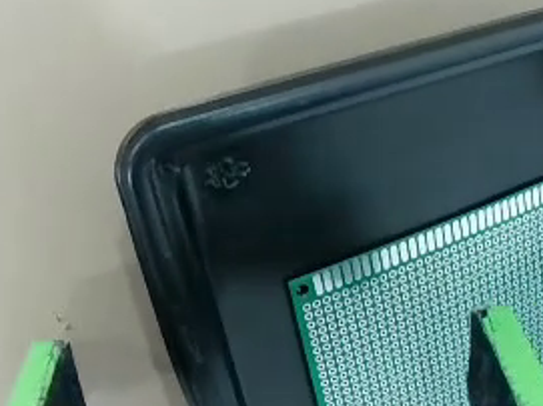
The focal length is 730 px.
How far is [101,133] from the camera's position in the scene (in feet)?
0.456

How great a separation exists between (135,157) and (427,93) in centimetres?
7.6

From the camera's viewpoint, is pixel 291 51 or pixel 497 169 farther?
pixel 497 169

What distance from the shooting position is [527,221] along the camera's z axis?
0.589 ft

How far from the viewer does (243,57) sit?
0.471 feet

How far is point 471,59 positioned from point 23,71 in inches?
3.33

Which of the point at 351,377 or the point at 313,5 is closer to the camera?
the point at 313,5

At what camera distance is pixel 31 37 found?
0.129m

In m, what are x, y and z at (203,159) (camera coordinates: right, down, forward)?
(-0.014, -0.009, 0.144)

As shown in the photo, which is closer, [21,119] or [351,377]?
[21,119]

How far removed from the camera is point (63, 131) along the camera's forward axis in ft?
0.447

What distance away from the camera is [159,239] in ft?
0.384

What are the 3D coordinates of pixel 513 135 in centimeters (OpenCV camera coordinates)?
(5.9, -1.6, 17.0)

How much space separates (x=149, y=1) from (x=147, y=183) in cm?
4.1

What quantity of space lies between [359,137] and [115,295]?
0.063 meters

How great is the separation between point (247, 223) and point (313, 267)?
0.78 inches

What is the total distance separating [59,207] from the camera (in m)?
0.141

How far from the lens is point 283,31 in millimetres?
145

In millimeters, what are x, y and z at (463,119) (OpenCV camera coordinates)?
(45, -19, 164)

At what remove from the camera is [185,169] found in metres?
0.143
